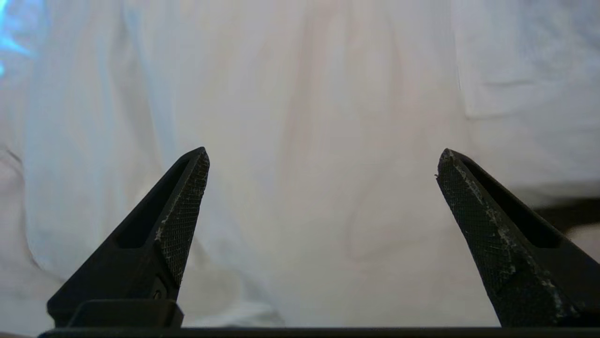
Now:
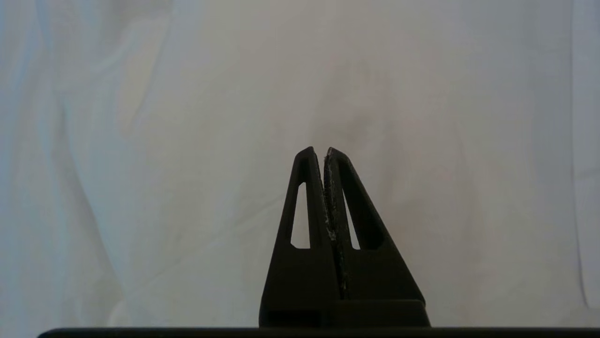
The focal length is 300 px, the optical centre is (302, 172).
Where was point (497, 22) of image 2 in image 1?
out of view
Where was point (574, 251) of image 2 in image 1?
[466, 98]
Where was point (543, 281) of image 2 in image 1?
[451, 122]
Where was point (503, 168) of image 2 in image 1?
[423, 56]
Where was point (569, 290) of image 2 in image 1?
[465, 124]
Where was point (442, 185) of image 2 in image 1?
[387, 73]
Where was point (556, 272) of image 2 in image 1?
[457, 114]
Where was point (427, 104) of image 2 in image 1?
[375, 24]
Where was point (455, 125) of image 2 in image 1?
[393, 35]
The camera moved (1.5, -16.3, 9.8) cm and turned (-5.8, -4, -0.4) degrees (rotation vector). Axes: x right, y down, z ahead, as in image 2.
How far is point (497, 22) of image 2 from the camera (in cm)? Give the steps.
Match in image 1: out of view, so can't triangulate
Depth by eye ≈ 22.1 cm
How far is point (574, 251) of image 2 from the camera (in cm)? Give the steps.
Match in image 1: (466, 98)
Lens distortion: small
Corrected for the turn = (466, 98) rotated by (5.8, 4, 0.4) degrees = (501, 62)
Shift in y = 62 − 251 = -189 px
Pixels from centre = 62 − 172 = -110 px
Depth = (focal length × move down − pixels from centre × move ahead) ÷ shift = (300 × (-16.3) − (-110) × 9.8) ÷ (-189) = (-4890 − (-1078)) ÷ (-189) = -3812 ÷ (-189) = 20.2 cm
